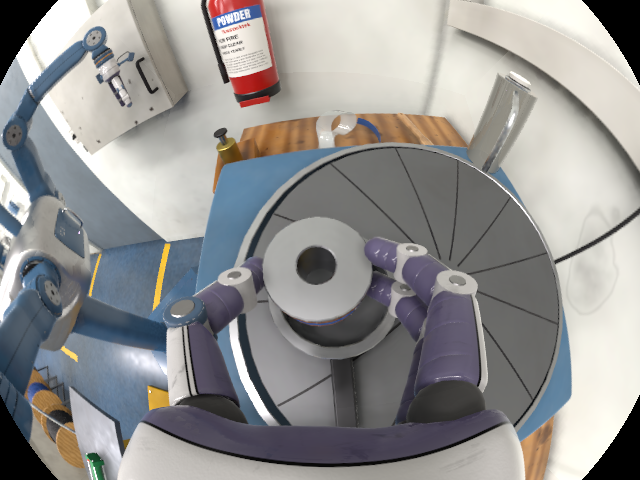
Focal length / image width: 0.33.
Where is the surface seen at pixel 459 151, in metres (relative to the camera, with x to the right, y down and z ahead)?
(0.245, -0.155, 0.299)

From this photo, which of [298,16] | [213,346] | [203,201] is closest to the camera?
[213,346]

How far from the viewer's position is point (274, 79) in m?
0.498

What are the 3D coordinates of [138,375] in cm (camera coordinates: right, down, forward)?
(-134.8, 100.6, 94.9)

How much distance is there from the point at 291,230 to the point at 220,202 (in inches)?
7.81

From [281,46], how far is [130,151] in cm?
86.2

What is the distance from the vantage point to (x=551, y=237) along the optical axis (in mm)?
265

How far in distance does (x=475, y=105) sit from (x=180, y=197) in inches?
56.70

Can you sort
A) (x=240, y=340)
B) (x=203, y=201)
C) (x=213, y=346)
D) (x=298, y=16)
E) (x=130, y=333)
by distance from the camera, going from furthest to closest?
(x=203, y=201) → (x=130, y=333) → (x=298, y=16) → (x=240, y=340) → (x=213, y=346)

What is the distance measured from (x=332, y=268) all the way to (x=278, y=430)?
11.7 centimetres

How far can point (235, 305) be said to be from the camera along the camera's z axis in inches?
3.61

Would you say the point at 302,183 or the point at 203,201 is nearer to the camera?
the point at 302,183

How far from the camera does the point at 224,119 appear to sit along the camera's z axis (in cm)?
70.8

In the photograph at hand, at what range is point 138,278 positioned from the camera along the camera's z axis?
1.331 meters

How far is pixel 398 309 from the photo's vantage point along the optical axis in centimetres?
10.1

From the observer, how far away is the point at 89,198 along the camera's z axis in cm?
88.7

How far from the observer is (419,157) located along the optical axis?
250mm

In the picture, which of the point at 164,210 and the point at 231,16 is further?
the point at 164,210

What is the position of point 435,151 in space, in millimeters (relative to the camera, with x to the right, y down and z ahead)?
(168, -129, 263)

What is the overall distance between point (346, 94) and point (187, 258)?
57.87 inches

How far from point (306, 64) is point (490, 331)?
824 mm

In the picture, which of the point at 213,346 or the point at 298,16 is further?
the point at 298,16

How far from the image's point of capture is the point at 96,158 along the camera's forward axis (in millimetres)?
643
